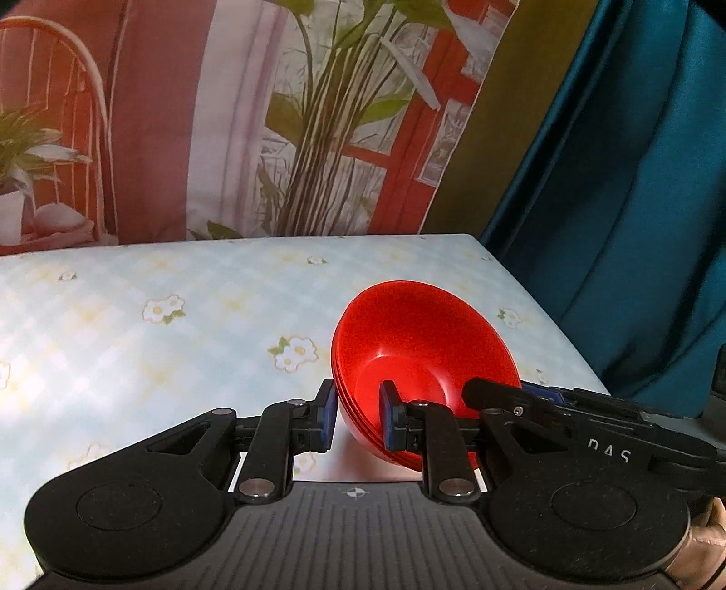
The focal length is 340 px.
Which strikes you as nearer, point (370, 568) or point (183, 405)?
point (370, 568)

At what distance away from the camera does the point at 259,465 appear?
67 mm

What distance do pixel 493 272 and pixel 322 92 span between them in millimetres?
387

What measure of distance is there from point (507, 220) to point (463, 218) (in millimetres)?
124

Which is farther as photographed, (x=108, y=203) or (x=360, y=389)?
(x=108, y=203)

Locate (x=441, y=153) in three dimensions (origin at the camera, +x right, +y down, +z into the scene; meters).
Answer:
(0.138, -0.245, 0.496)

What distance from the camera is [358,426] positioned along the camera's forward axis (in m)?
0.149

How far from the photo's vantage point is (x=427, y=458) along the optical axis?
71 mm

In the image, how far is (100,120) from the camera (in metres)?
0.278

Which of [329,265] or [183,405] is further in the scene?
[329,265]

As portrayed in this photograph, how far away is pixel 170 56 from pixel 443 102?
0.381 m

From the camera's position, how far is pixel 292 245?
0.440 meters

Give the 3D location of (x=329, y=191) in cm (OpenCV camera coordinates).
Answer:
(-3.9, -17.1, 48.5)

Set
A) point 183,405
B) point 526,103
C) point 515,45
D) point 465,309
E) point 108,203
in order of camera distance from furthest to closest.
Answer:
point 526,103
point 515,45
point 108,203
point 183,405
point 465,309

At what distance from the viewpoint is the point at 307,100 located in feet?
1.224

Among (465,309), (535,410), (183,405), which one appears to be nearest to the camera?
(535,410)

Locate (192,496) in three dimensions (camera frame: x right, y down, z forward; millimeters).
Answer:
(-32, 37, 53)

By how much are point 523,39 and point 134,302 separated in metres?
0.697

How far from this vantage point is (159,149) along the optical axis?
0.349 metres

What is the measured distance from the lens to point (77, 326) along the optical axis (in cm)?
24.5

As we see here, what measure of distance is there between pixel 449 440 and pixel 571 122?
0.713 m

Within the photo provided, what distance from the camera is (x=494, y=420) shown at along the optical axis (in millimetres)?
87

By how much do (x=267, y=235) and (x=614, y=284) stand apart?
53.2 centimetres
